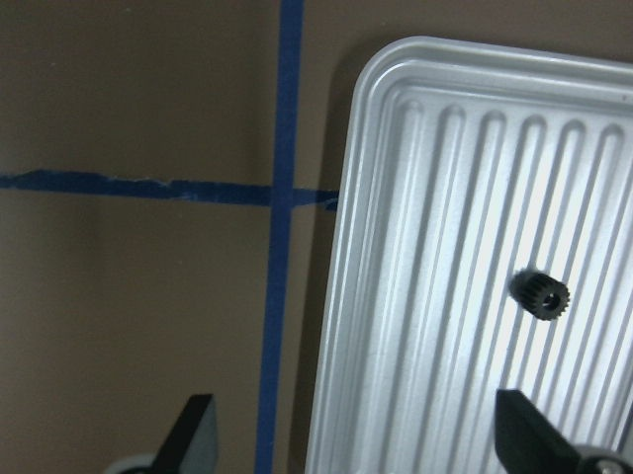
Prompt: how far should the hand go to the side and up or down to be in front of the ribbed metal tray at [489, 170]
Use mm. Format: JSON Count left and down as positive.
Response: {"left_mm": -70, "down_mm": -83}

Prompt: How far does the arm still need to advance before the fingertips are even with the ribbed metal tray at [489, 170]? Use mm. Format: JSON
Response: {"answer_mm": 71}

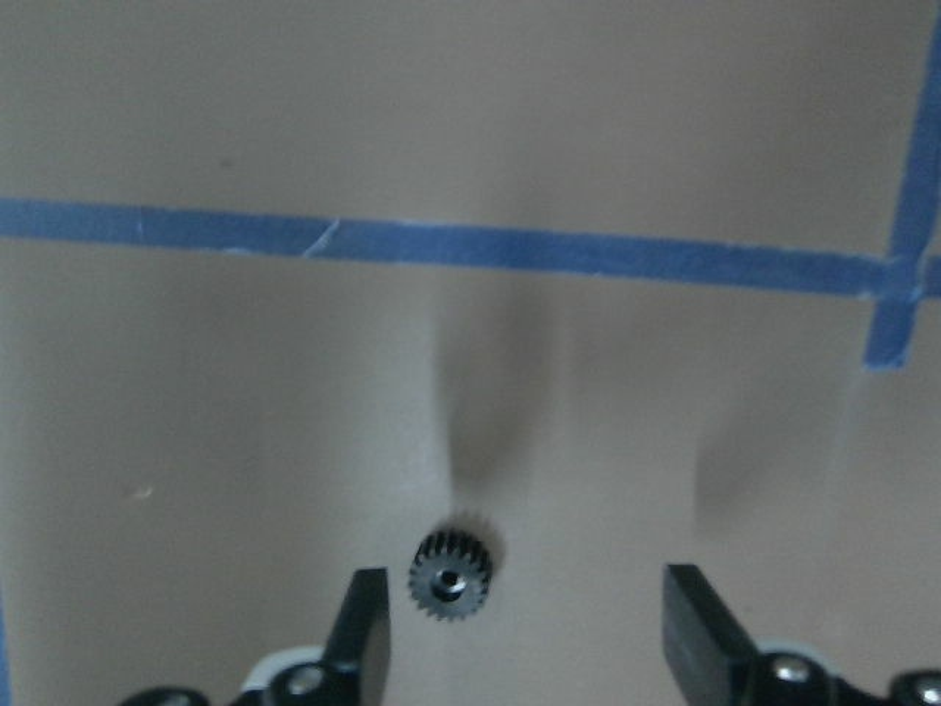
Prompt: How far does the arm still need to advance before the fingertips are even with the small black bearing gear at [452, 569]? Use mm. Format: JSON
Response: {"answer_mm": 19}

